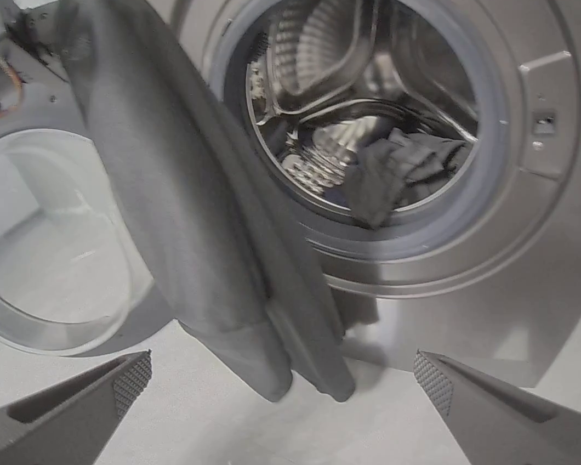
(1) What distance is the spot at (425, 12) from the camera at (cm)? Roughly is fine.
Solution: Seen from the camera, the spot at (425, 12) lies at a depth of 17 cm.
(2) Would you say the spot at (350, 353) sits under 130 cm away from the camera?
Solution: yes
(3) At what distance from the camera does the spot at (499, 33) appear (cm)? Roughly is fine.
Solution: The z-distance from the camera to the spot at (499, 33) is 16 cm.
